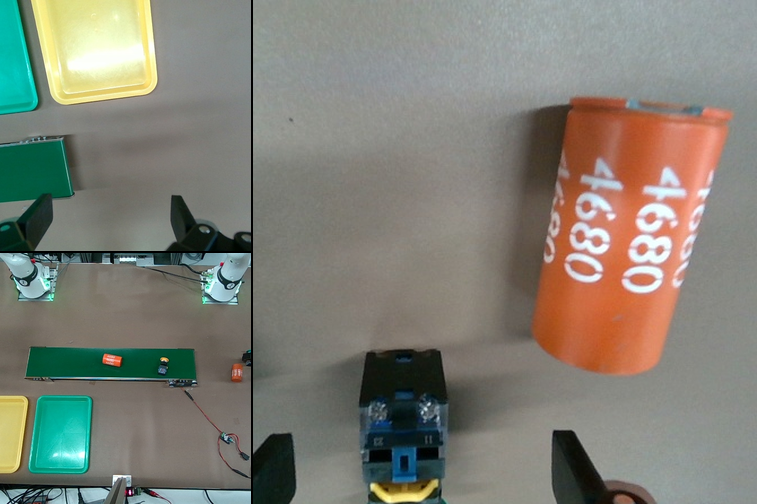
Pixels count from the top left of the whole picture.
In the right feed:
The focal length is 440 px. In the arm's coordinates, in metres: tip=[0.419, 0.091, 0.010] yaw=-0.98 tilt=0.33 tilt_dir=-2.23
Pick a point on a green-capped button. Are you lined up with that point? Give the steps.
Green-capped button: at (405, 425)
Where the gripper would land: (425, 441)
Gap right in the image ≈ -0.007 m
Gap up in the image ≈ 0.018 m
Image right, in the arm's axes = (cos(yaw), sin(yaw)) = (cos(-0.98), sin(-0.98)) = (0.557, -0.830)
Image up, in the arm's axes = (-sin(yaw), cos(yaw)) = (0.830, 0.557)
Move = gap right × image right + gap up × image up = -0.007 × (0.557, -0.830) + 0.018 × (0.830, 0.557) = (0.011, 0.016) m
Target = tip + move = (0.419, 0.091) + (0.011, 0.016) = (0.430, 0.107) m
Distance to move = √(0.011² + 0.016²) = 0.019 m
Lined up (within 0.02 m)? 0.019 < 0.02, so yes
